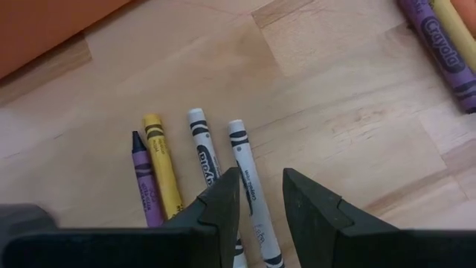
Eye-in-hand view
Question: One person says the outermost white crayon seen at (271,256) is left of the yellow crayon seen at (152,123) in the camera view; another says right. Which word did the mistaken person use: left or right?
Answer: Left

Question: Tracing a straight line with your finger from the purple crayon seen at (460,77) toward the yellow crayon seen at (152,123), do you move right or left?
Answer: Left

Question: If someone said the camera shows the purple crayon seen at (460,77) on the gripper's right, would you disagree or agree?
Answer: Agree

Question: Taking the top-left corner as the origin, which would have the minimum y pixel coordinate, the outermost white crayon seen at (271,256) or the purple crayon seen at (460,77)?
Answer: The purple crayon

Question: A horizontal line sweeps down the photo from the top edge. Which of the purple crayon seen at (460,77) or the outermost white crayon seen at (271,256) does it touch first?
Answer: The purple crayon

